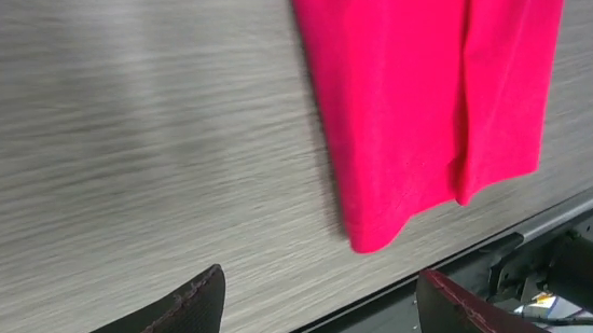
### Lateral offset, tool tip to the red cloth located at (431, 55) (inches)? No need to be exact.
right by 2

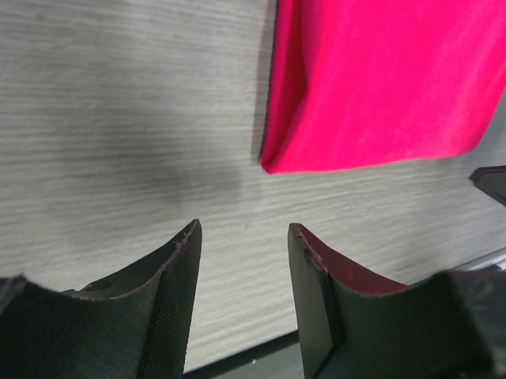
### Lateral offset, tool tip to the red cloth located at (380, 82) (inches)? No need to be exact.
right by 3

